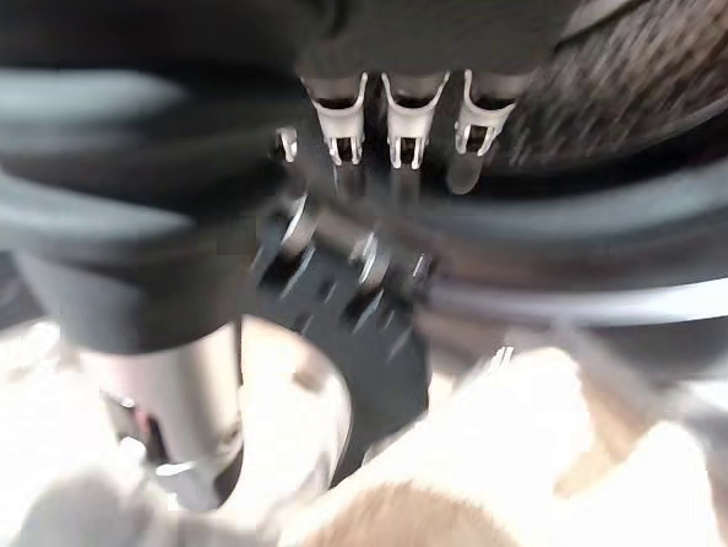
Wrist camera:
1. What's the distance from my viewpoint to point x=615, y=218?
About 27.9 centimeters
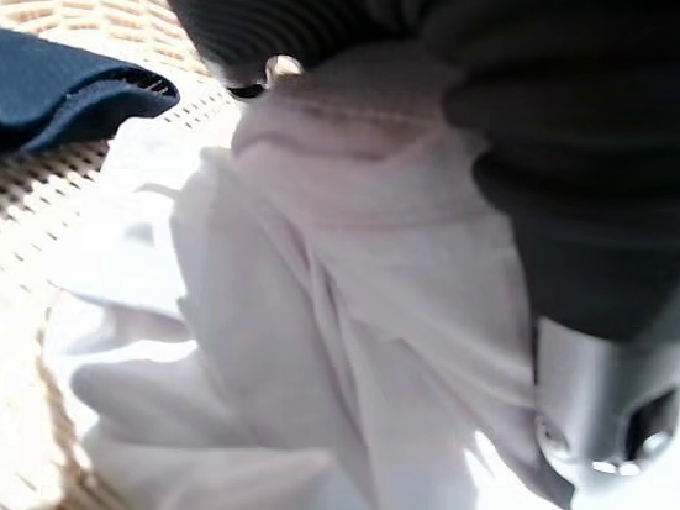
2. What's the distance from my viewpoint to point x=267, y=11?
About 8.0 centimeters
